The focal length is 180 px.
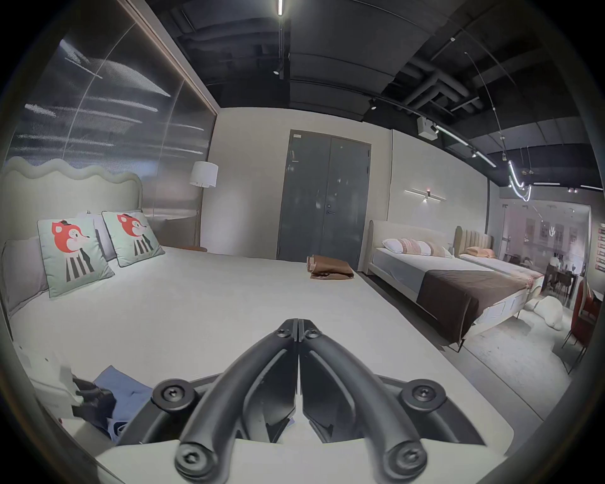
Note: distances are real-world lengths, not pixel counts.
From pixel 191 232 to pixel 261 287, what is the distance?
2.300 meters

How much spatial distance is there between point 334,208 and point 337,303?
2388 millimetres

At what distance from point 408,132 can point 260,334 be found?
4122 millimetres

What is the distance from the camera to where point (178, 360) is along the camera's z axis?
301 mm

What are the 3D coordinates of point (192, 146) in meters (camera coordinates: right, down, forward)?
(-1.632, -1.417, 2.075)

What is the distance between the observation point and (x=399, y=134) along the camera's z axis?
2.776 meters

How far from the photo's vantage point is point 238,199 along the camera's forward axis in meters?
2.776

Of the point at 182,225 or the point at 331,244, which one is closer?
the point at 182,225

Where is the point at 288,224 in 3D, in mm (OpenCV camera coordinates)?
(-232, -298, 2925)

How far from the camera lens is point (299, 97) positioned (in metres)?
2.255

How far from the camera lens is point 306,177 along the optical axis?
2.823 meters

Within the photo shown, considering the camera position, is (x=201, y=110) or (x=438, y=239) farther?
(x=438, y=239)

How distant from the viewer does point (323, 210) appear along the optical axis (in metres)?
2.937

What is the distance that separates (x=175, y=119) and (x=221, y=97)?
158.0cm

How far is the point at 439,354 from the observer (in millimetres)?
384

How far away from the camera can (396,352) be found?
0.427 metres

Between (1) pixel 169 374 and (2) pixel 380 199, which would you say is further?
(2) pixel 380 199

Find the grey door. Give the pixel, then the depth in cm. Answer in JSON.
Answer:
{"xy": [324, 197], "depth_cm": 289.9}
